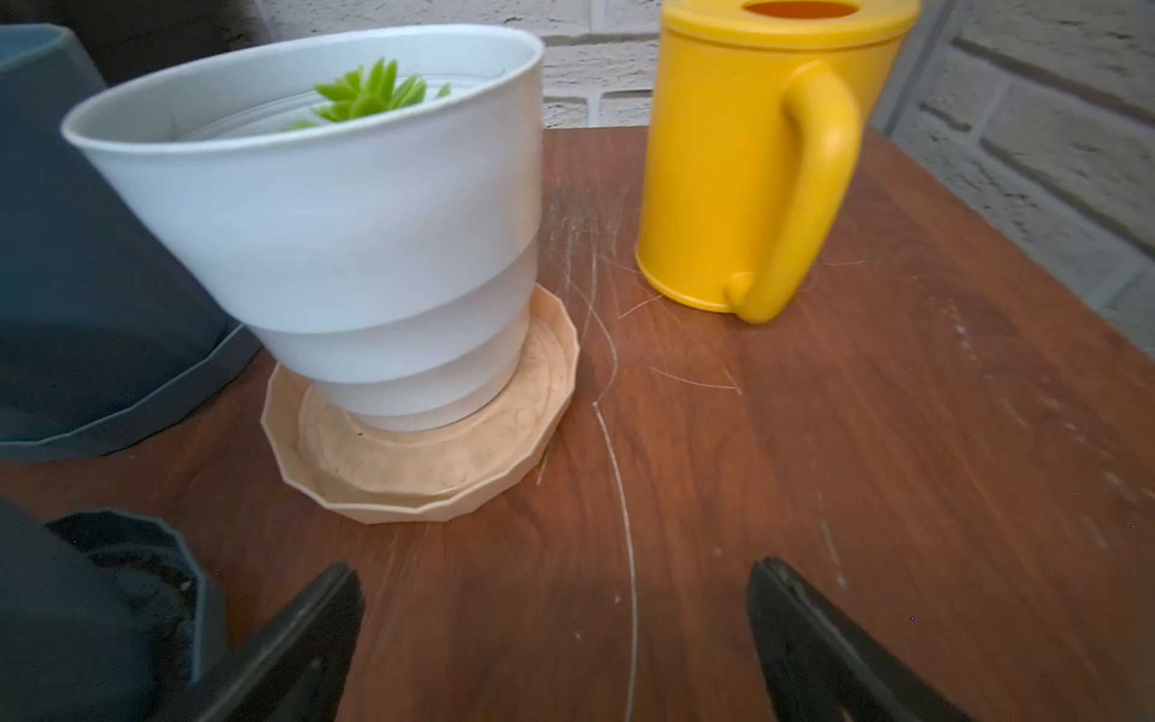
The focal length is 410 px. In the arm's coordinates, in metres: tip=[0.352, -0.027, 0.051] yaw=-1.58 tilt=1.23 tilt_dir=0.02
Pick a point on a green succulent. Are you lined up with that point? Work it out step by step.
Green succulent: pixel (363, 96)
Going straight down, the gripper lands at: (570, 632)
Offset right in the picture ≈ -0.056 m
Offset up in the picture ≈ 0.108 m
Picture right, in the arm's axes = (cos(yaw), sin(yaw)) = (cos(-1.58), sin(-1.58)) = (-0.009, -1.000)
Picture up, in the arm's axes = (-sin(yaw), cos(yaw)) = (1.000, -0.009)
Move = offset right · picture right + offset up · picture up = -0.056 · (-0.009, -1.000) + 0.108 · (1.000, -0.009) = (0.109, 0.055) m
Goal = tip + move = (0.352, -0.027) + (0.109, 0.055) = (0.461, 0.028) m
Length of the move = √(0.109² + 0.055²) = 0.122 m
Lined up (within 0.02 m)? 0.122 ≥ 0.02, so no
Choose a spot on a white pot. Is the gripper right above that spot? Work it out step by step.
White pot: pixel (355, 234)
Going straight down, the gripper lands at: (570, 632)
Offset right in the picture ≈ -0.043 m
Offset up in the picture ≈ 0.053 m
Picture right, in the arm's axes = (cos(yaw), sin(yaw)) = (cos(-1.58), sin(-1.58)) = (-0.009, -1.000)
Picture up, in the arm's axes = (-sin(yaw), cos(yaw)) = (1.000, -0.009)
Move = offset right · picture right + offset up · picture up = -0.043 · (-0.009, -1.000) + 0.053 · (1.000, -0.009) = (0.053, 0.043) m
Goal = tip + move = (0.352, -0.027) + (0.053, 0.043) = (0.405, 0.016) m
Length of the move = √(0.053² + 0.043²) = 0.068 m
Lined up (within 0.02 m)? 0.068 ≥ 0.02, so no
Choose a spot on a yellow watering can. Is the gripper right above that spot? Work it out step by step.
Yellow watering can: pixel (772, 73)
Going straight down, the gripper lands at: (570, 632)
Offset right in the picture ≈ 0.079 m
Offset up in the picture ≈ 0.139 m
Picture right, in the arm's axes = (cos(yaw), sin(yaw)) = (cos(-1.58), sin(-1.58)) = (-0.009, -1.000)
Picture up, in the arm's axes = (-sin(yaw), cos(yaw)) = (1.000, -0.009)
Move = offset right · picture right + offset up · picture up = 0.079 · (-0.009, -1.000) + 0.139 · (1.000, -0.009) = (0.138, -0.080) m
Goal = tip + move = (0.352, -0.027) + (0.138, -0.080) = (0.490, -0.107) m
Length of the move = √(0.138² + (-0.080)²) = 0.160 m
Lined up (within 0.02 m)? 0.160 ≥ 0.02, so no
